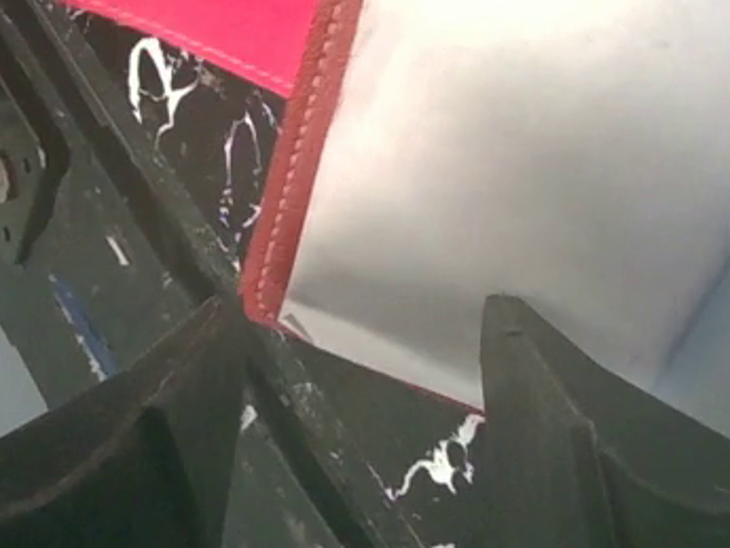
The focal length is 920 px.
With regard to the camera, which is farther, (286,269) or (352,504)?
(352,504)

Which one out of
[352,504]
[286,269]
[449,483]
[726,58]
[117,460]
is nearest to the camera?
[117,460]

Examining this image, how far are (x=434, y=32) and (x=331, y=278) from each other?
4.4cm

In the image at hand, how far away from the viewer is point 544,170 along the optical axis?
0.14 m

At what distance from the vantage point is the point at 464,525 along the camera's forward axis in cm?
21.8

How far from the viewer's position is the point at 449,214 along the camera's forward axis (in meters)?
0.14

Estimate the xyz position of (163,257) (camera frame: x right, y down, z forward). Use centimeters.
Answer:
(-6.3, -0.6, 28.9)

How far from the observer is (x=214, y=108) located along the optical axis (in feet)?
0.80

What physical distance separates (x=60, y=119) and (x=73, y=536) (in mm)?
273

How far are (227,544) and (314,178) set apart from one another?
0.20m

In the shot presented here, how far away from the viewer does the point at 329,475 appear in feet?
0.84

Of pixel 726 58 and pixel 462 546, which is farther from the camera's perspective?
pixel 462 546

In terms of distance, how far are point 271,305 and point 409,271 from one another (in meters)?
0.02

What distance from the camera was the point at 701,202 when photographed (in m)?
0.14

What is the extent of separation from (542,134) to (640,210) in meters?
0.02

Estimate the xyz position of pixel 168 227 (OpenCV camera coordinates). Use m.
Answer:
(-0.060, -0.015, 0.282)

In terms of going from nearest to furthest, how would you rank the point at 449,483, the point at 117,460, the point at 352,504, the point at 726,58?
the point at 117,460 → the point at 726,58 → the point at 449,483 → the point at 352,504

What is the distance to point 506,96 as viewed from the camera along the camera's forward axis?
0.429ft

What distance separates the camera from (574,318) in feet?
0.49

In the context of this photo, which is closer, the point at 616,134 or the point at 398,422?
the point at 616,134

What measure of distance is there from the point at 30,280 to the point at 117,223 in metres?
0.08

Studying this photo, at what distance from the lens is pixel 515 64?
12.8 cm

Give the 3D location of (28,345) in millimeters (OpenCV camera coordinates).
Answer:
(-137, 29, 377)
